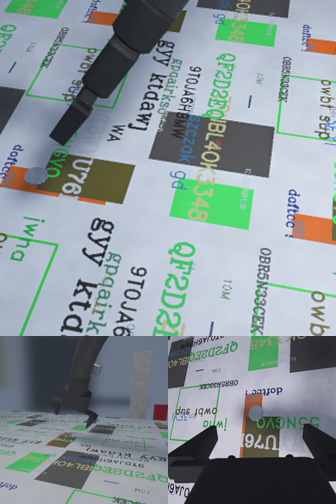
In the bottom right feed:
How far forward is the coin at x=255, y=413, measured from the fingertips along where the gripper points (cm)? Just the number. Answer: 7.1
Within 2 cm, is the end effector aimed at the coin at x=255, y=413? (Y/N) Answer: Y
